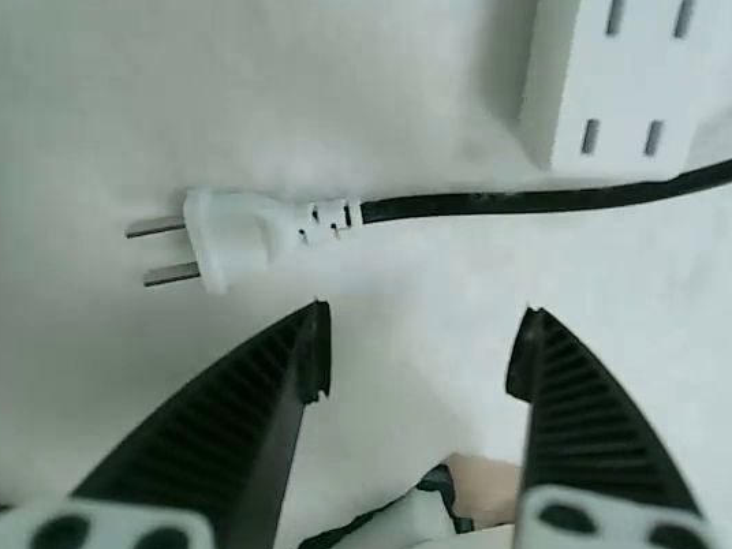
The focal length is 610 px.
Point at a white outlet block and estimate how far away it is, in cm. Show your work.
Location: (627, 21)
Edges: (535, 31), (705, 58)
Span in pixels = √((705 − 535)² + (58 − 31)²) = 172 px
Real span ≈ 3.2 cm
Depth = focal length × real span / span in pixels = 610 × 3.2 / 172 = 11.3 cm
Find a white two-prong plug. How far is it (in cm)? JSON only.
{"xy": [242, 232], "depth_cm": 14.9}
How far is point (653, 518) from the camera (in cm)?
7.5
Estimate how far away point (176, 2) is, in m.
0.126
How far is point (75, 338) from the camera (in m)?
0.164
